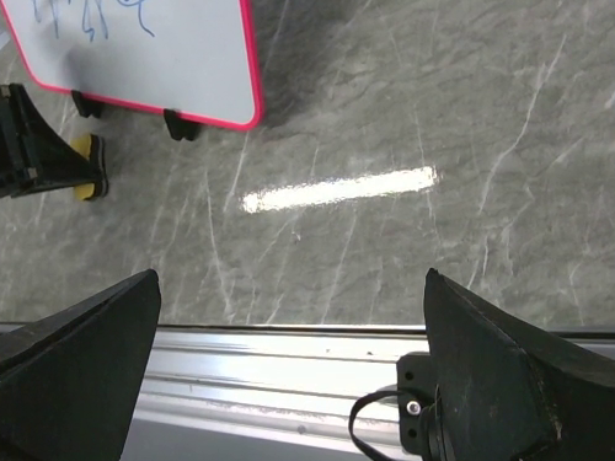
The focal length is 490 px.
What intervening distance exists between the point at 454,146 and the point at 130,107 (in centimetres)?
31.9

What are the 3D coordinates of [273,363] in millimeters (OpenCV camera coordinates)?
(-29, 113, 413)

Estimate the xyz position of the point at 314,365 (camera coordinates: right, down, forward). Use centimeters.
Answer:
(0.6, 11.0, 39.5)

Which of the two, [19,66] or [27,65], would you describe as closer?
[27,65]

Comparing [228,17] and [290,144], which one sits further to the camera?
[290,144]

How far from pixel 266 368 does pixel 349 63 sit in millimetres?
267

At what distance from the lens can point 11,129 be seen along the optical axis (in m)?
0.43

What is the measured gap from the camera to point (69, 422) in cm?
9.5

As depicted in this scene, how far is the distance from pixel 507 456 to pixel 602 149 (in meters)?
0.28

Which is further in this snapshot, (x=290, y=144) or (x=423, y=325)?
(x=290, y=144)

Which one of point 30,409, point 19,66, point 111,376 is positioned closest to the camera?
point 30,409

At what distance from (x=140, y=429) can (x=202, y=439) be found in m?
0.08

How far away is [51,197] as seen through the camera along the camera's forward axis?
0.58 m

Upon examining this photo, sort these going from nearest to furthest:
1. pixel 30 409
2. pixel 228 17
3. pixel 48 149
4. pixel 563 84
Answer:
pixel 30 409
pixel 563 84
pixel 228 17
pixel 48 149

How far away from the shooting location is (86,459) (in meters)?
0.10

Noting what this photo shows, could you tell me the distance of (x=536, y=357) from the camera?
0.08 meters

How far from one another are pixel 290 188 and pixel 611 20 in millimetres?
258

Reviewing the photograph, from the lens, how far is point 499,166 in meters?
0.34

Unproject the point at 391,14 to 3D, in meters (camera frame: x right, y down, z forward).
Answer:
(0.067, -0.173, 0.382)

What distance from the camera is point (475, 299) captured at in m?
0.12

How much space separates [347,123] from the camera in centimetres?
39.5

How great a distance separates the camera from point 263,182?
43.2 centimetres
